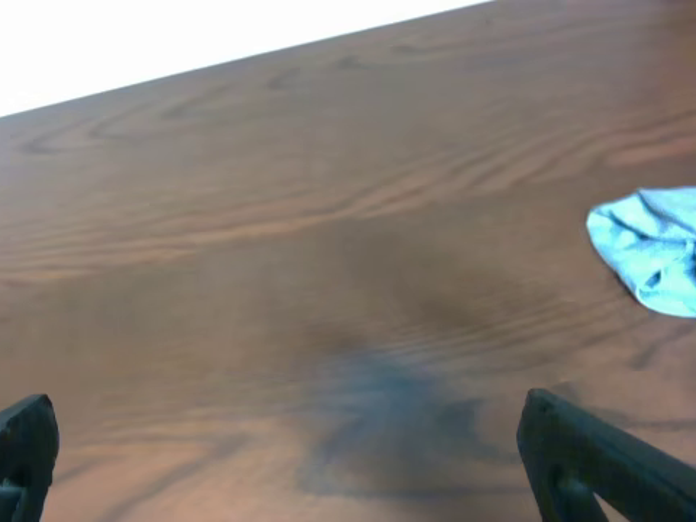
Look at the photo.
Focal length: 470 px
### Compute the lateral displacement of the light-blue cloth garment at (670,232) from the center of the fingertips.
right by 275 mm

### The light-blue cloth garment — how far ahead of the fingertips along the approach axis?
242 mm

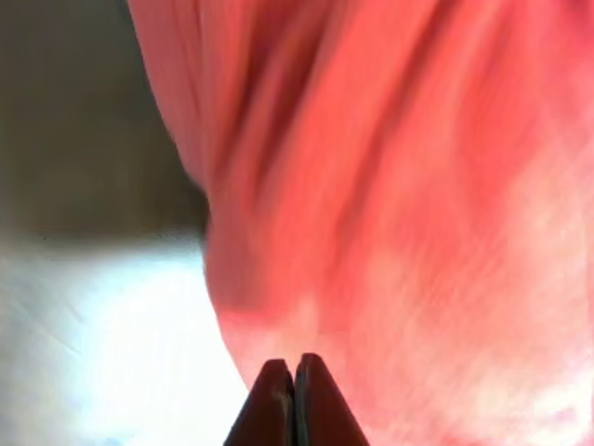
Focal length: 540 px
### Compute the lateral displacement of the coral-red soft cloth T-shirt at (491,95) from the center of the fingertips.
right by 52 mm

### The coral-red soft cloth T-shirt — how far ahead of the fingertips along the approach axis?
66 mm

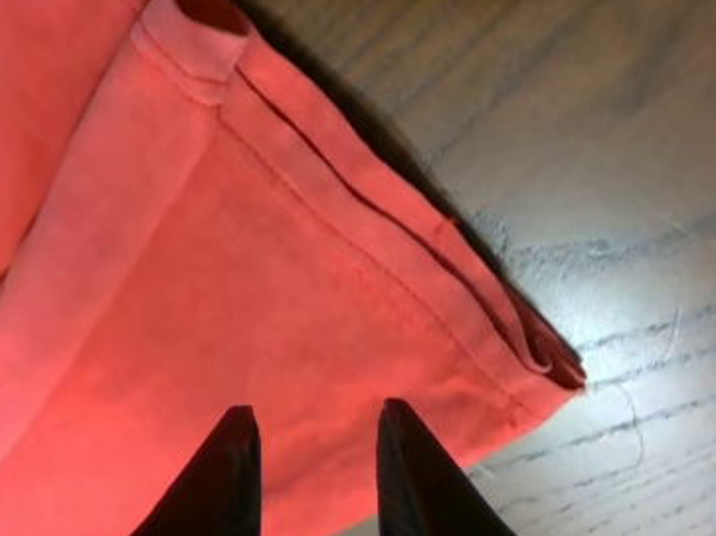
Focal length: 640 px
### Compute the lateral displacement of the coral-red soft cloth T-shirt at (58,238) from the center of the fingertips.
left by 81 mm

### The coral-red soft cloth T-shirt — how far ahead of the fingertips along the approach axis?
108 mm

